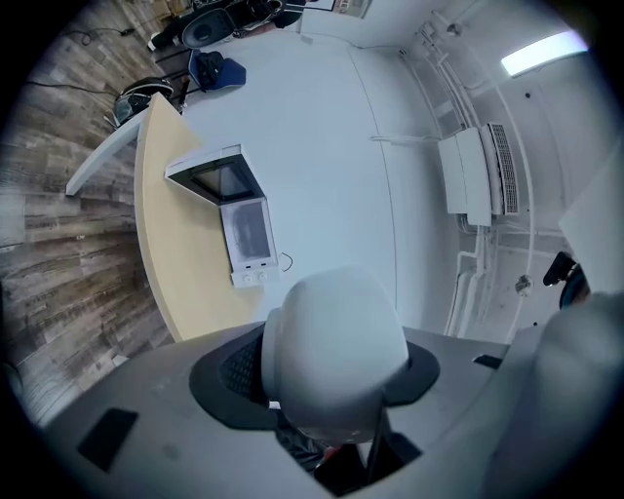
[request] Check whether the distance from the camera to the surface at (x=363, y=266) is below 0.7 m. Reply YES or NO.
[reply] NO.
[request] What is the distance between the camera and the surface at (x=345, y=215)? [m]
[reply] 1.26 m.
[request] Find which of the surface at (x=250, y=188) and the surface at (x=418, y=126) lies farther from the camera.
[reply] The surface at (x=418, y=126).
